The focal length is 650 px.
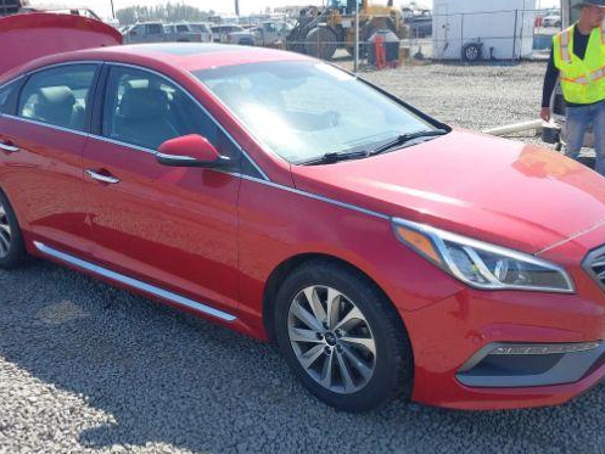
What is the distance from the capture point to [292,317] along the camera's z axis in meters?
3.18

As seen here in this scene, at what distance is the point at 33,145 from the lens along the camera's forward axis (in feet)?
14.2

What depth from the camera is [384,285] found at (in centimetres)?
278

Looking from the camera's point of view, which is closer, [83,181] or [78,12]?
[83,181]

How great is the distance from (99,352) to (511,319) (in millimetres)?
2371

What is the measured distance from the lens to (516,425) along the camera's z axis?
3.02 m

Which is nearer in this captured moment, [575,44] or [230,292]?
[230,292]

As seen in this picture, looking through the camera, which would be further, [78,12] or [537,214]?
[78,12]

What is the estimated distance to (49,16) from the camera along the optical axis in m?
8.49

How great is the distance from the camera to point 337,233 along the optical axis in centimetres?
288

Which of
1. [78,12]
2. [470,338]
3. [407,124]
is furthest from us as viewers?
[78,12]

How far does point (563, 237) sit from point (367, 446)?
1.25 metres

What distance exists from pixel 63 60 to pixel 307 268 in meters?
2.51

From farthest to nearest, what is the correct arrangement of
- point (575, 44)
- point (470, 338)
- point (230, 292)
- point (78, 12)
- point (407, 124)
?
point (78, 12) → point (575, 44) → point (407, 124) → point (230, 292) → point (470, 338)

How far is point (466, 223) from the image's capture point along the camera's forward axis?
2.74 metres

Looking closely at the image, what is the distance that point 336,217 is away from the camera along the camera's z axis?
291 centimetres

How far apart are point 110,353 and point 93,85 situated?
5.45 feet

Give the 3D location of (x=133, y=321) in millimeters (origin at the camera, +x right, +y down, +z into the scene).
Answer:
(-1082, 607, 4129)

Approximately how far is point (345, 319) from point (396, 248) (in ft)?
1.50

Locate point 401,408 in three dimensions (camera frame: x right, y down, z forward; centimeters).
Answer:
(49, 89, 318)

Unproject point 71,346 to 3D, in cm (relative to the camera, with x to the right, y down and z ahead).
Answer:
(-138, 71, 385)

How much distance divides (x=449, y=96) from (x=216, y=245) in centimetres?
1240

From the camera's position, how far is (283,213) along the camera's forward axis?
3.06 meters
